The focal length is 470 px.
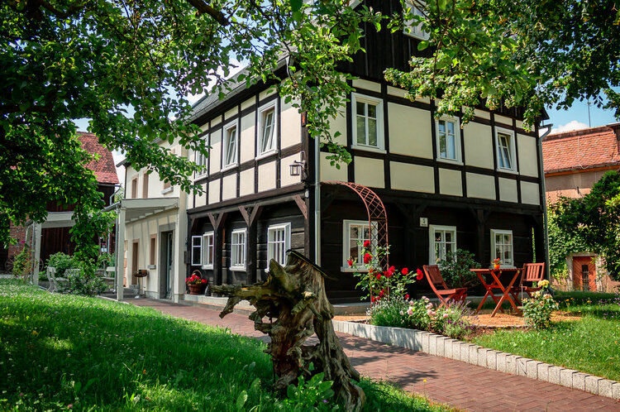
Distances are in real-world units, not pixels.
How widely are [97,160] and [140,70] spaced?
187 inches

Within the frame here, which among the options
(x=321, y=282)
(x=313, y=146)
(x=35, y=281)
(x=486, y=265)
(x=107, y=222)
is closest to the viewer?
(x=321, y=282)

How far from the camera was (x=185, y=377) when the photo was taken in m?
3.65

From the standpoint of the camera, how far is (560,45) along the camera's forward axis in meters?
7.78

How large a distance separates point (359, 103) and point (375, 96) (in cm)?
46

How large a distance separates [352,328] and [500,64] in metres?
5.90

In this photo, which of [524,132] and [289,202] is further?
[524,132]

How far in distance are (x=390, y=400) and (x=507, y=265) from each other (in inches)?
461

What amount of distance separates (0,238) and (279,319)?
6.84m

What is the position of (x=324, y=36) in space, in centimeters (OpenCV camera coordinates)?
(19, -221, 617)

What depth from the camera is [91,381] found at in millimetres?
3215

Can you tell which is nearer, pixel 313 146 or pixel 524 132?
pixel 313 146

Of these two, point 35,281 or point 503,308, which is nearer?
point 503,308

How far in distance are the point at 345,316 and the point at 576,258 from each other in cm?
1813

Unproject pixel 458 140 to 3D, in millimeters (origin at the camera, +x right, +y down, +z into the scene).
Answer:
(4147, -1837, 13188)

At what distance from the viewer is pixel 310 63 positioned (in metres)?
6.07

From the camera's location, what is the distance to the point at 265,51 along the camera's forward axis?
6129 mm

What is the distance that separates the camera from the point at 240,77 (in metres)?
5.64

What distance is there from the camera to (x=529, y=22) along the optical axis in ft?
25.7

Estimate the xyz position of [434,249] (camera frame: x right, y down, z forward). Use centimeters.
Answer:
(332, 116, 1259)

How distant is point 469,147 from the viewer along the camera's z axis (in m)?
13.5

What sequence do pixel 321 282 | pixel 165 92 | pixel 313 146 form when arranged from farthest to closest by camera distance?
pixel 313 146 → pixel 165 92 → pixel 321 282

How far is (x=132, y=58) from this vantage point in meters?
5.36
